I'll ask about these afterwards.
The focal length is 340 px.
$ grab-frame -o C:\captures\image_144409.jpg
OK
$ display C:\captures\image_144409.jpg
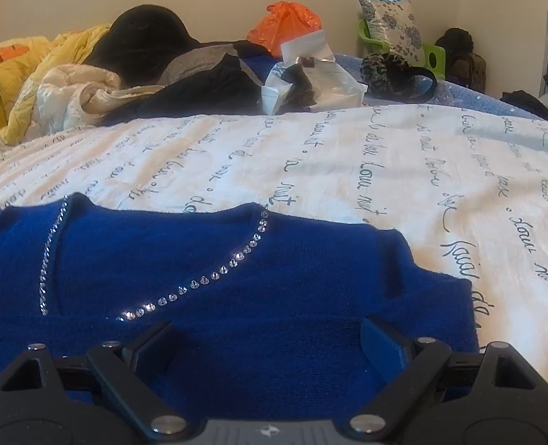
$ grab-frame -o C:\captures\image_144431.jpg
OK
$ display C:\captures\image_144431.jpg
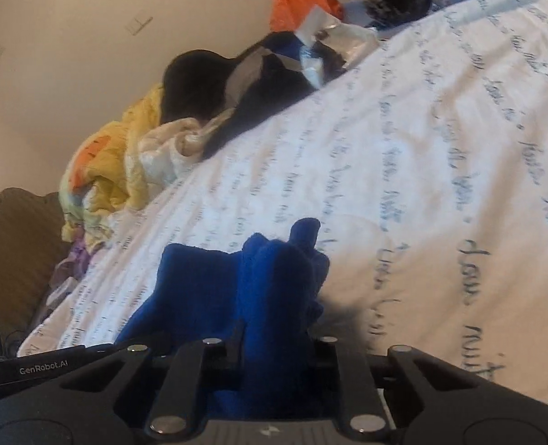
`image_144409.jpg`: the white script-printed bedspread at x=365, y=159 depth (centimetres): 33.0
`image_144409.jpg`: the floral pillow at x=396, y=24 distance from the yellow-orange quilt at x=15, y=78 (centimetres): 216.6
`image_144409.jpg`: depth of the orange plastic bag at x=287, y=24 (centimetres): 122.5
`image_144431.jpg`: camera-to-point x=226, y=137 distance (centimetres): 80.7
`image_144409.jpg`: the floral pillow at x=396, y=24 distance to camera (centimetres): 188.1
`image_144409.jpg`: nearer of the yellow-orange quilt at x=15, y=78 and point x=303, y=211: point x=303, y=211
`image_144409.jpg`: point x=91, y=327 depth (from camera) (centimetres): 14.3
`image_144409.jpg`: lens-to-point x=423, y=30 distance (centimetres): 213.7
